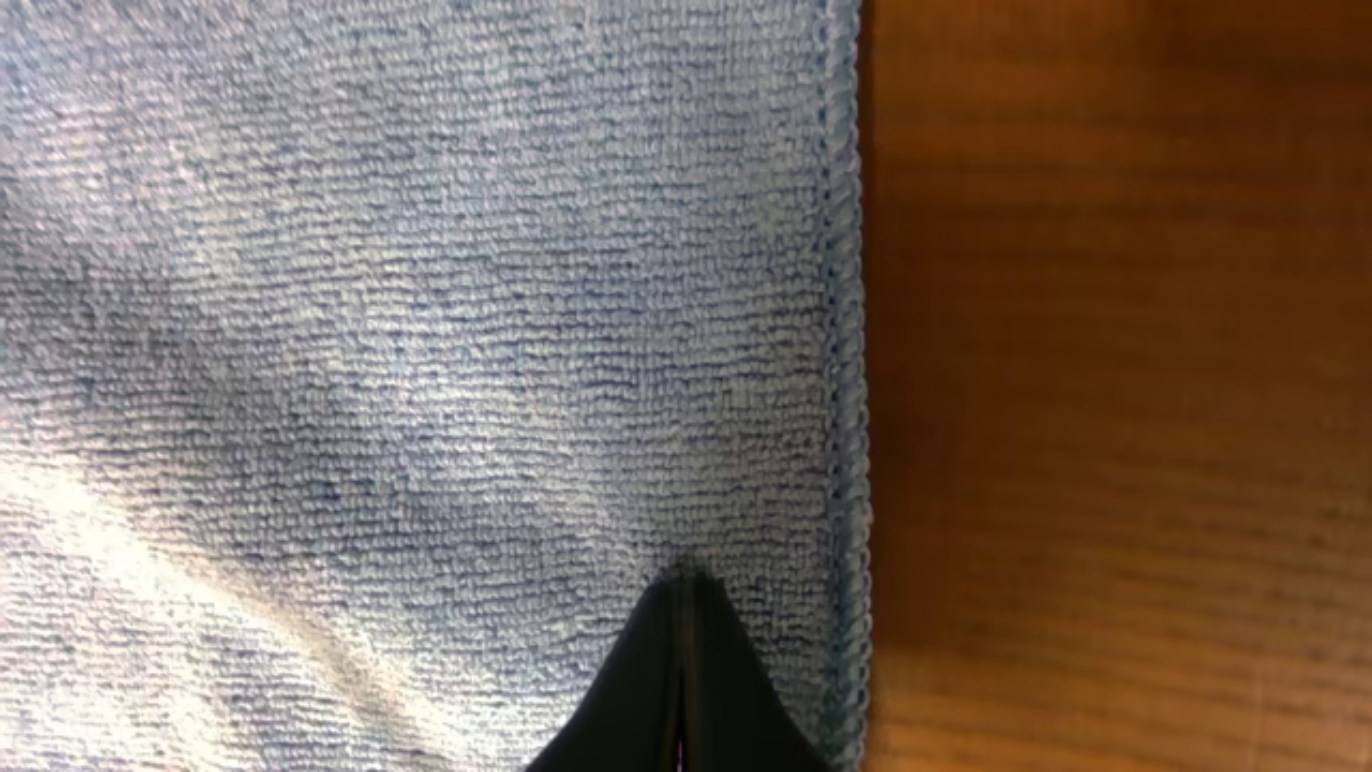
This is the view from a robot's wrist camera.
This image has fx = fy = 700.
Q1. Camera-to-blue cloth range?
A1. Around 9.5 centimeters.

